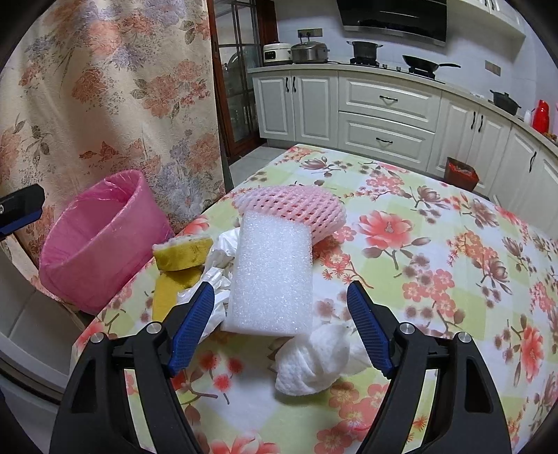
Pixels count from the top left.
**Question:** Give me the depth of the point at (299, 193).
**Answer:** ~21.3 cm

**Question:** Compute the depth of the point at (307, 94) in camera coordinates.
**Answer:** ~140.9 cm

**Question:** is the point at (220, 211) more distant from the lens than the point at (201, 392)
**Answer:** yep

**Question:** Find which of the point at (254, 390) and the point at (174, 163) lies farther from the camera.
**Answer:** the point at (174, 163)

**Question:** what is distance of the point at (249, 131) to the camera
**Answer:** ~202.9 cm

